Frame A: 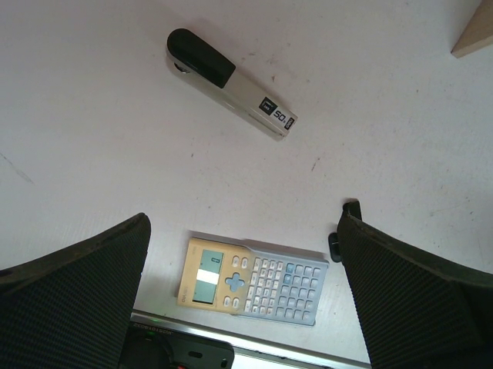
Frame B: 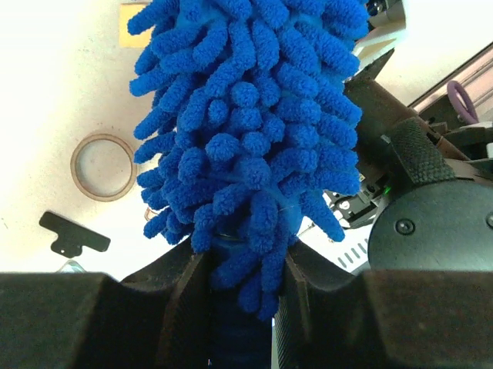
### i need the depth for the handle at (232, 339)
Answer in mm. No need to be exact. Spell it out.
One hundred nine millimetres

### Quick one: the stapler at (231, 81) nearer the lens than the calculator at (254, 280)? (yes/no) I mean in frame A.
Yes

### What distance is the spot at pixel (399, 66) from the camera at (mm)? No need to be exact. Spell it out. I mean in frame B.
Three hundred eighty millimetres

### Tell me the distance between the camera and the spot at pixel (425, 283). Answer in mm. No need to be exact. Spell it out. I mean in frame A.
Seventy-eight millimetres

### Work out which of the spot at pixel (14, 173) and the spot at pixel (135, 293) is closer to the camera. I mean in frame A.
The spot at pixel (135, 293)

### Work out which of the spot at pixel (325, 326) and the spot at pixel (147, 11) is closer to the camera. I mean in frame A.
The spot at pixel (147, 11)

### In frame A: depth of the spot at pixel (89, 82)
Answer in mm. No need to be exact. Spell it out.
Three hundred fifteen millimetres

